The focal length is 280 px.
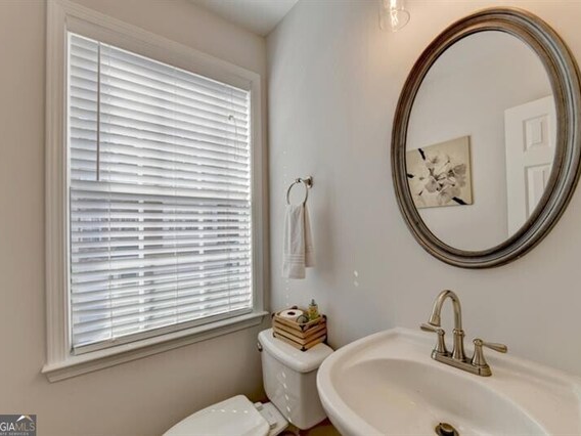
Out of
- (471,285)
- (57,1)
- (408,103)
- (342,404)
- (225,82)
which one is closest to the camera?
(342,404)

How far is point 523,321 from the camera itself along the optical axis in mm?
747

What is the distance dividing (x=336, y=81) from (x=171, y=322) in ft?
4.78

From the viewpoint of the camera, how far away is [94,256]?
1280 mm

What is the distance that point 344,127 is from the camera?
1.26m

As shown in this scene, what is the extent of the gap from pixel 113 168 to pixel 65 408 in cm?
104

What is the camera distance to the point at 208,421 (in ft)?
4.00

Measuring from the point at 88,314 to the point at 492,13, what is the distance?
1.86 meters

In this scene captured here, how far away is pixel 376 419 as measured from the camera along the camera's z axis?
0.76m

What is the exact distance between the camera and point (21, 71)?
1139 millimetres

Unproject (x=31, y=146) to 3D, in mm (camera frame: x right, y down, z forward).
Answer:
(-1030, -284, 1149)

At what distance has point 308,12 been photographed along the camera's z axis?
147 cm

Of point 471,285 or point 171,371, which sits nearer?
point 471,285

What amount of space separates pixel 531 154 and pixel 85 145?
167 centimetres

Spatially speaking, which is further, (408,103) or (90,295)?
(90,295)

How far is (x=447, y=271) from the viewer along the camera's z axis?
0.91 metres

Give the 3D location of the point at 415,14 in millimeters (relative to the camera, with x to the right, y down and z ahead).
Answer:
(456, -735, 993)

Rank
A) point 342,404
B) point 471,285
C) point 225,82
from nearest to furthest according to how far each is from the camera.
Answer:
1. point 342,404
2. point 471,285
3. point 225,82

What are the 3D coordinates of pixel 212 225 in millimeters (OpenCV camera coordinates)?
(-443, 44, 1613)

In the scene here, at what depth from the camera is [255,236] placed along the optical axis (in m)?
1.77

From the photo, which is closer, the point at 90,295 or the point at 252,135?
the point at 90,295

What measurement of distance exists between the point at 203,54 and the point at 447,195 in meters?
1.47

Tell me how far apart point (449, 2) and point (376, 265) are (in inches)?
37.3
